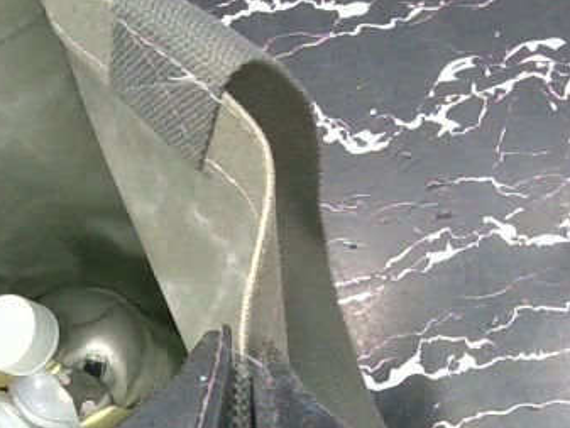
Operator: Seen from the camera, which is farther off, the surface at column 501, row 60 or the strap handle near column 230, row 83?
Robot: the surface at column 501, row 60
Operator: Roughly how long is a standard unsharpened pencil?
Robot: About 19 centimetres
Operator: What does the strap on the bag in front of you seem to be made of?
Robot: It seems to be made of woven fabric webbing.
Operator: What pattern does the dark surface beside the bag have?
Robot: White marble-like veins
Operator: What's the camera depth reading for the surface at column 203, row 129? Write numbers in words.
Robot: one hundred sixty-one millimetres
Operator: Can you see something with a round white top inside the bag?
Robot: Yes, there is something with a round white top inside the bag.
